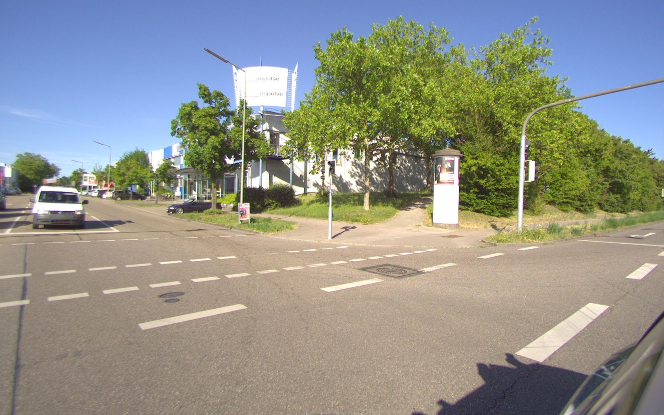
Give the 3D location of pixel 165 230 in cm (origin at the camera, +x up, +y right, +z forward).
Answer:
(-119, -736, 1564)

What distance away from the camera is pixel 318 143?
24.9 meters

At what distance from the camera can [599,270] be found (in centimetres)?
799

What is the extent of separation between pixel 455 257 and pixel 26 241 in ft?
43.1

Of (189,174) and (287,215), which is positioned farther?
(189,174)

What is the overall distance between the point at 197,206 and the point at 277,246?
19382 mm

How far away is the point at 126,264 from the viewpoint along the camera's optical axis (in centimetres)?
792

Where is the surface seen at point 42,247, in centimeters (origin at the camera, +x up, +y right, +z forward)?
(-121, -823, 991)

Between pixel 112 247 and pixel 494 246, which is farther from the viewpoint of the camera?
pixel 494 246

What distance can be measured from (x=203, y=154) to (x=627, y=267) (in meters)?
22.3

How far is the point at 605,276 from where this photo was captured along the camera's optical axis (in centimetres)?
728

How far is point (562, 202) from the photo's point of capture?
112 feet

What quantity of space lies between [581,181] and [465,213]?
19.8 meters

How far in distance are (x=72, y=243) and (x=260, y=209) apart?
19865mm

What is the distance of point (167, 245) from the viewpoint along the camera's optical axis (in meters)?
10.9

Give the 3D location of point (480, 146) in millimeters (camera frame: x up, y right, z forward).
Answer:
(3798, 10596, 23769)

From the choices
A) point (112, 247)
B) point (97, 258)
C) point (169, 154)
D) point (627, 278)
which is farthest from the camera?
point (169, 154)

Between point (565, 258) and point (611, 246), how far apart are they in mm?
4869

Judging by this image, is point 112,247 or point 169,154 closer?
point 112,247

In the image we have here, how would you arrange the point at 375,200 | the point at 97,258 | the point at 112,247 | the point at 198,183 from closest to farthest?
1. the point at 97,258
2. the point at 112,247
3. the point at 375,200
4. the point at 198,183

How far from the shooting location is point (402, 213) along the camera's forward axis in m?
24.9

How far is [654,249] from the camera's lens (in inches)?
465

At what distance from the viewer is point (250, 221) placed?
65.5 feet
